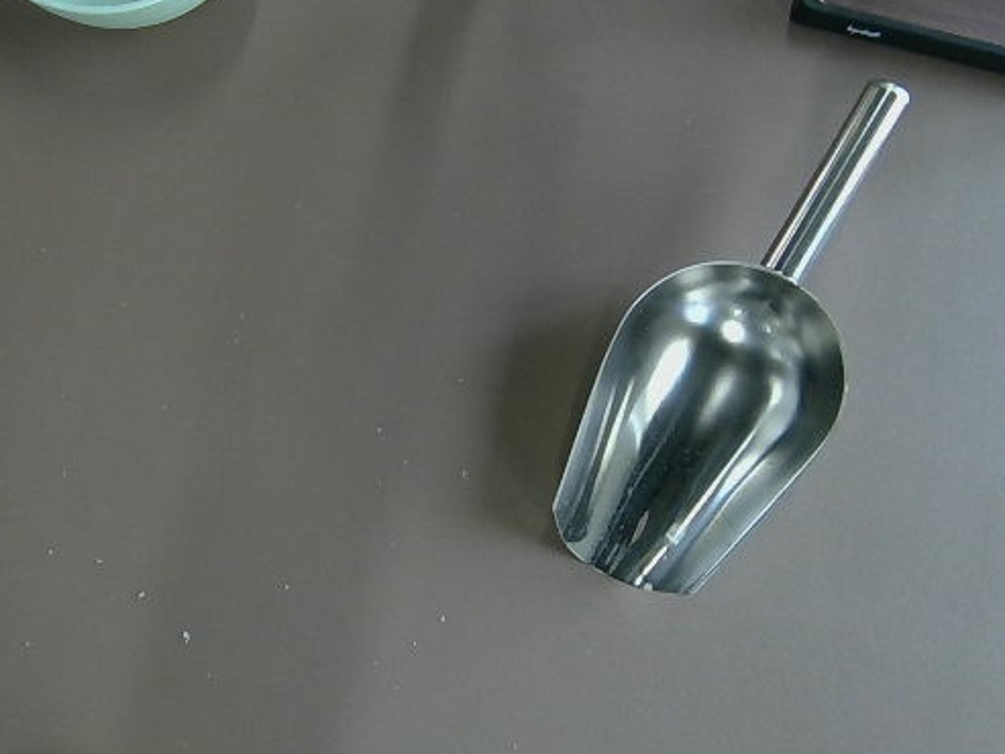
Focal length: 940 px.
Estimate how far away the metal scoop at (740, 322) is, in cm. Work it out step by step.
Actual size ≈ 8.4 cm
Edges: (678, 273), (841, 402)
Size in pixels = √((841 − 678)² + (402 − 273)²) = 208 px
Distance = focal length × actual size / size in pixels = 940 × 8.4 / 208 = 38.0 cm
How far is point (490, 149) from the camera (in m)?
0.450
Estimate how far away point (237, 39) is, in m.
0.459
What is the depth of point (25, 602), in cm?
41.7
